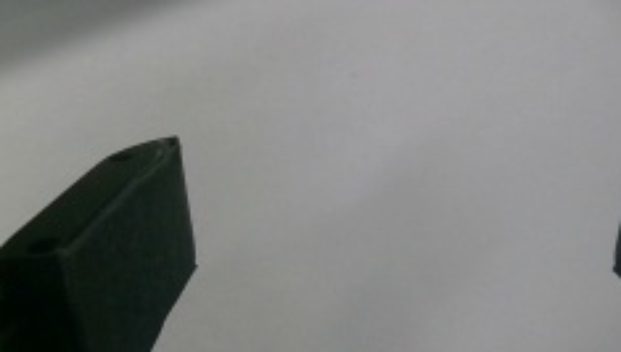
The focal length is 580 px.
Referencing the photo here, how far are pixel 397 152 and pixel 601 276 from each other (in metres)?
0.078

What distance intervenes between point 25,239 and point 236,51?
0.144 meters

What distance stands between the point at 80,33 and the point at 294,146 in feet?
0.280

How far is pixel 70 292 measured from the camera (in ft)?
0.237

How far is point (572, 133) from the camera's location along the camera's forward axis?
8.03 inches

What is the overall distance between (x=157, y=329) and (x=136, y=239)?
1.6 cm

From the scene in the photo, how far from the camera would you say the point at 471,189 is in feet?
0.620

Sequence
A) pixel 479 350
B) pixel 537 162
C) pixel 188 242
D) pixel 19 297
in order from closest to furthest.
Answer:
pixel 19 297 → pixel 188 242 → pixel 479 350 → pixel 537 162

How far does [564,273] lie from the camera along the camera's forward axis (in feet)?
0.579

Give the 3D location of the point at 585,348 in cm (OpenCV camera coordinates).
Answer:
(8.3, 5.2, 16.5)

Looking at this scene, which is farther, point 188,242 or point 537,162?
point 537,162

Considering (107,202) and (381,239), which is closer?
(107,202)

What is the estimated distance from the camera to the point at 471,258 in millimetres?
177

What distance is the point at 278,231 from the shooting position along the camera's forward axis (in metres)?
0.177

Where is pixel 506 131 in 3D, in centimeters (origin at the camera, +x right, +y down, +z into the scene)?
(7.1, -1.6, 20.2)

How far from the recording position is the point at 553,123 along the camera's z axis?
0.675 feet

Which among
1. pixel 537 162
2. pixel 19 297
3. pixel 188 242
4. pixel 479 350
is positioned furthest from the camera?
pixel 537 162

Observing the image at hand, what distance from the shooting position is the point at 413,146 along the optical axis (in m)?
0.196

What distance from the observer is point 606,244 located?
0.599 ft

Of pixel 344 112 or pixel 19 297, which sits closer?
pixel 19 297

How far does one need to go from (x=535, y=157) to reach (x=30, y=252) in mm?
170

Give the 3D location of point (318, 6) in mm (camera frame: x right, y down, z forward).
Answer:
(4, -65, 224)

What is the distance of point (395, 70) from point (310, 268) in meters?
0.084
